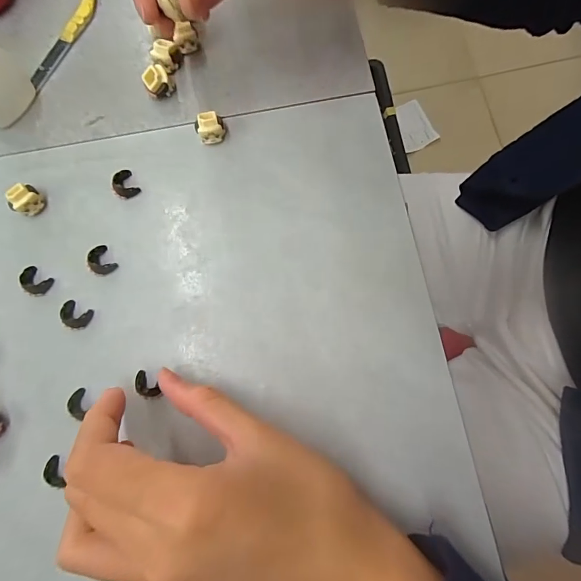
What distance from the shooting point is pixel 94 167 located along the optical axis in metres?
0.225

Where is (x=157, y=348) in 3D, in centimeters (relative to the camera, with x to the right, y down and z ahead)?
(-7.2, 3.1, 20.5)

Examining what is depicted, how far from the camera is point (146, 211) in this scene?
0.723ft

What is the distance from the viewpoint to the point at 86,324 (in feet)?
0.677

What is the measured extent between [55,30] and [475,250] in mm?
388

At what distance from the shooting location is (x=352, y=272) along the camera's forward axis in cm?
21.5

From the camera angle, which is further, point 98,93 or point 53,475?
point 98,93

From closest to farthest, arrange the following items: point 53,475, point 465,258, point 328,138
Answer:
1. point 53,475
2. point 328,138
3. point 465,258

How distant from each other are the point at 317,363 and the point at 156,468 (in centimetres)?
9.7

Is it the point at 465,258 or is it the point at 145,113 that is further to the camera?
the point at 465,258

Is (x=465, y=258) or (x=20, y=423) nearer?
(x=20, y=423)

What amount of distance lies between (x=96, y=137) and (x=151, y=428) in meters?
0.172

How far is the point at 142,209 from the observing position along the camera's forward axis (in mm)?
221

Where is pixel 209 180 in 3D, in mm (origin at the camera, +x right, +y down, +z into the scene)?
(-48, -65, 224)

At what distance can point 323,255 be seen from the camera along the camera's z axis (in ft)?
0.709

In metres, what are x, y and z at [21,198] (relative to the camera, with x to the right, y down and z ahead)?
(-0.146, -0.050, 0.206)

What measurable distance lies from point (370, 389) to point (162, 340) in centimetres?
11.5

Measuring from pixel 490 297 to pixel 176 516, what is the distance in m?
0.353

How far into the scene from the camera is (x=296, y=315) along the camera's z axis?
21.0 cm

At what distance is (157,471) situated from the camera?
133 millimetres

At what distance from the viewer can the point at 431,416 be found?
0.644ft

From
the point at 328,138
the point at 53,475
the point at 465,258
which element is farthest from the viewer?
the point at 465,258

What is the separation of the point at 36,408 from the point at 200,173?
0.154 meters
